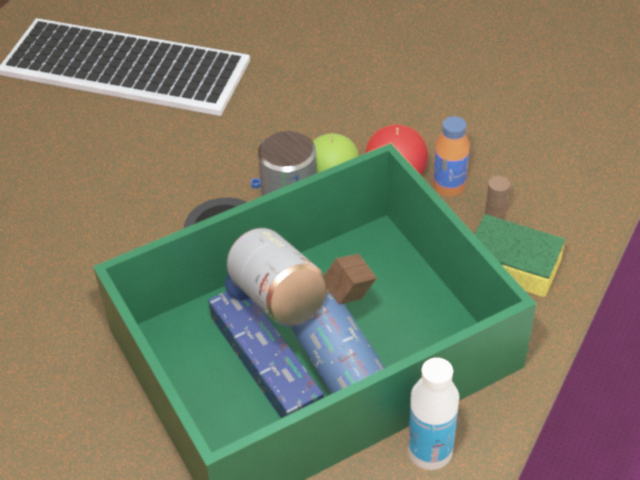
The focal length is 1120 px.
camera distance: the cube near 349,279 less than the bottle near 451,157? Yes.
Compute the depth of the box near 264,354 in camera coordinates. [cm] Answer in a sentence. The box near 264,354 sits about 128 cm away.
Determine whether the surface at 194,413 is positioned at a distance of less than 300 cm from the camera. Yes.
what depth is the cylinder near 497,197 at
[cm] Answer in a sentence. I'd estimate 143 cm.
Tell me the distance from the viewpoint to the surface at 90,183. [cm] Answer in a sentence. Its depth is about 153 cm.
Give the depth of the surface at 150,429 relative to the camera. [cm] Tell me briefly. About 127 cm from the camera.
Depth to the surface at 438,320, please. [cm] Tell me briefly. Somewhere near 136 cm.
